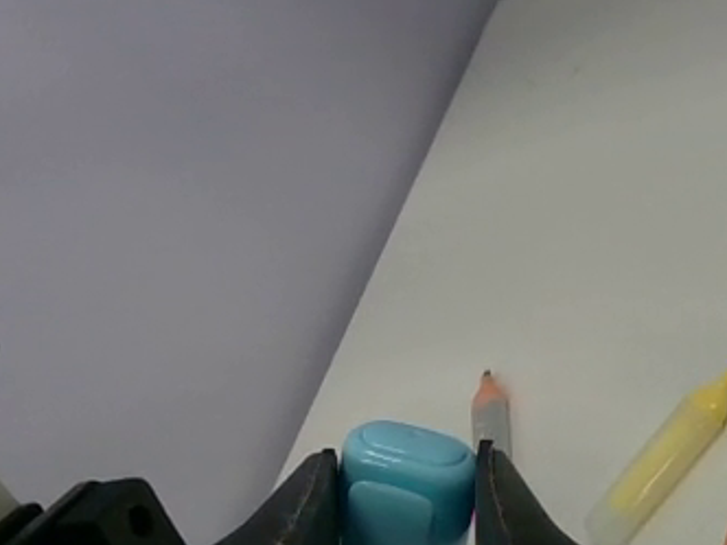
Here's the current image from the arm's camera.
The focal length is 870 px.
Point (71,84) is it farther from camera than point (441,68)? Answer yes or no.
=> no
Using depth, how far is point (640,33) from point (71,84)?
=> about 15.9 inches
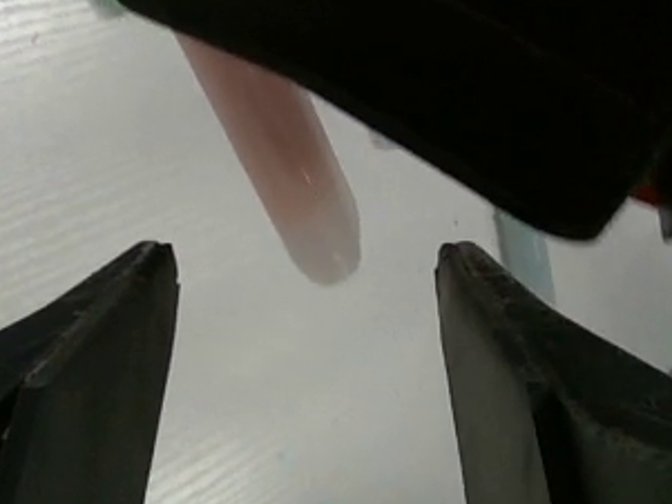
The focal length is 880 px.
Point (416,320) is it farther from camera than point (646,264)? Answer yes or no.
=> no
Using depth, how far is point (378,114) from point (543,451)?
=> about 2.4 inches
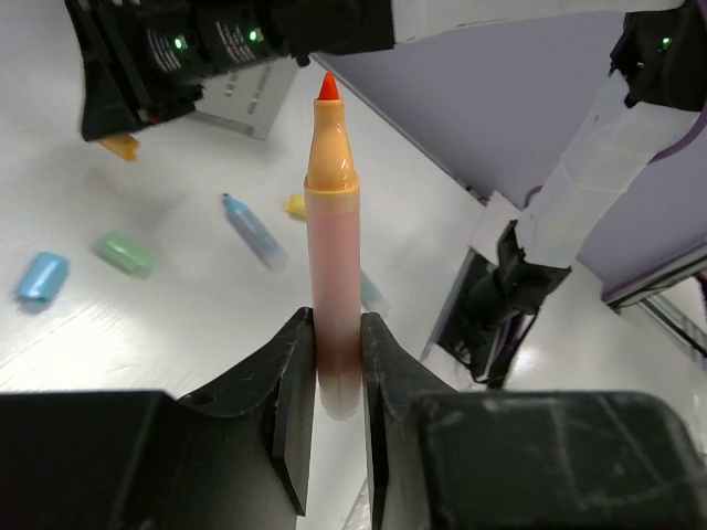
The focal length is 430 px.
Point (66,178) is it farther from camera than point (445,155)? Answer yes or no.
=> no
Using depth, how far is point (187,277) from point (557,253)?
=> about 14.8 inches
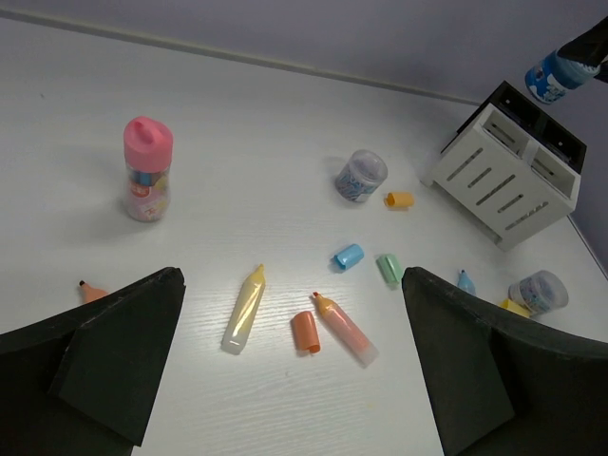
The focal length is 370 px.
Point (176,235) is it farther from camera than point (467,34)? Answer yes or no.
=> no
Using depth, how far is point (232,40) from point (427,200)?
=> about 16.9 inches
